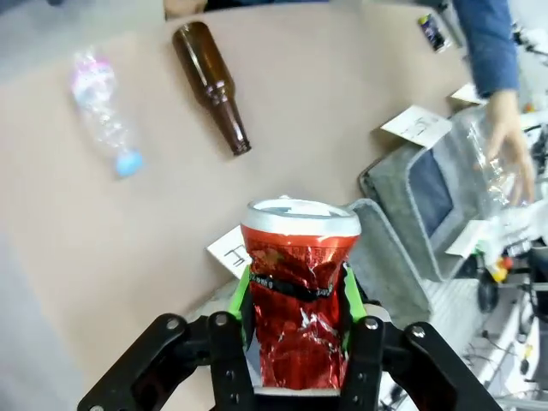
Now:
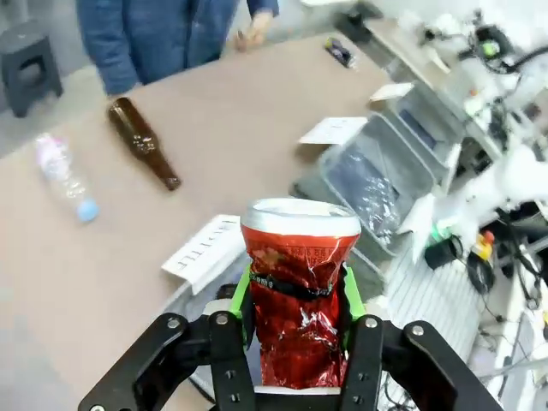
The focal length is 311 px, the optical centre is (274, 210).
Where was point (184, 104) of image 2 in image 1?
[266, 47]
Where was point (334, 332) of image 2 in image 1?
moved
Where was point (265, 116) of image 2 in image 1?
[350, 85]
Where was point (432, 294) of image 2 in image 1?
[444, 302]
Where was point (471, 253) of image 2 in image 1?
[486, 270]
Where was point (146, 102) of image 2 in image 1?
[225, 33]
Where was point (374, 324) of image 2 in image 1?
on the gripper
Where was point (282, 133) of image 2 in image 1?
[364, 109]
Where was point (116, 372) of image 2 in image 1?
on the gripper
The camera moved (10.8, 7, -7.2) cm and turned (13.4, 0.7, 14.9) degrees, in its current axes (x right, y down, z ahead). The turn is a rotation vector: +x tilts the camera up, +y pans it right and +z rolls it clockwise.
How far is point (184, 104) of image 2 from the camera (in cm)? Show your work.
Same point in image 1: (266, 47)
Lens distortion: too large to triangulate
Depth by eye ≈ 58.5 cm
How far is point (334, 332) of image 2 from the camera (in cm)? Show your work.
Same point in image 1: it moved, so can't triangulate
Depth by eye ≈ 12.4 cm
